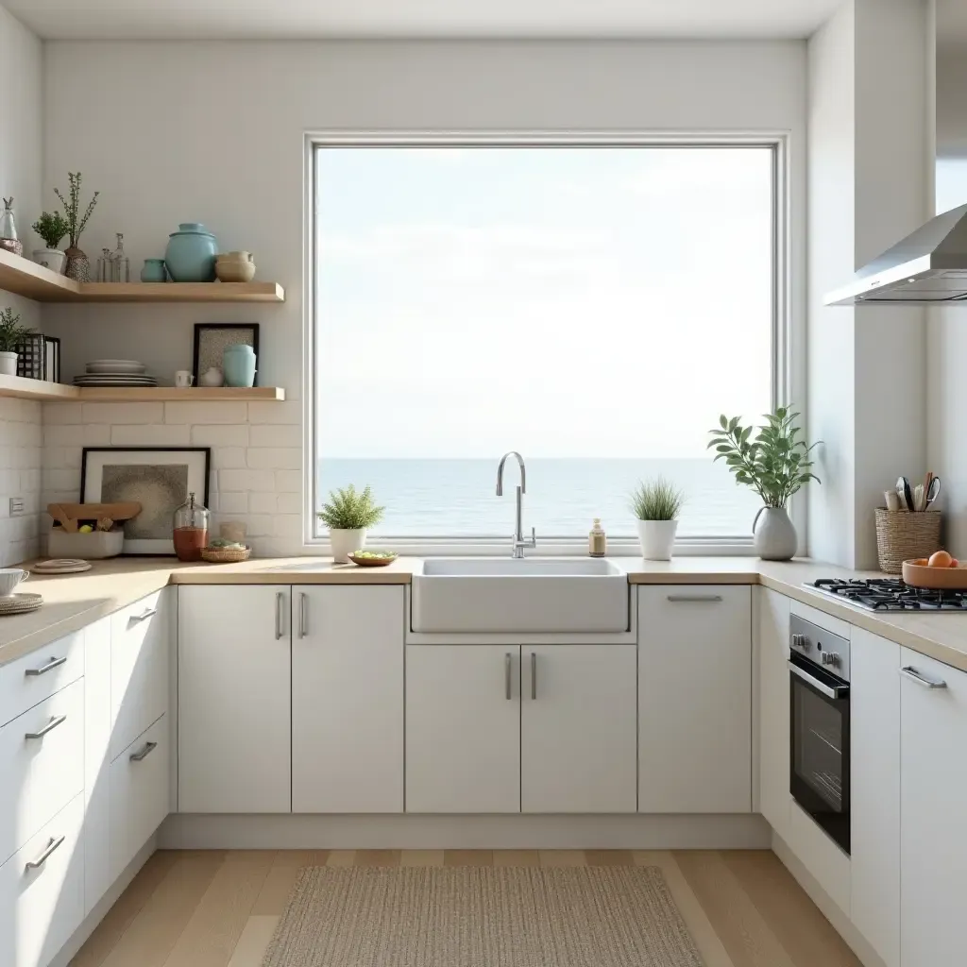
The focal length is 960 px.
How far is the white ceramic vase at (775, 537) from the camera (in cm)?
359.0
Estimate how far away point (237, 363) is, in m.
3.64
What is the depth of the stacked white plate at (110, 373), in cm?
360.7
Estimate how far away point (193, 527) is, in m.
3.54
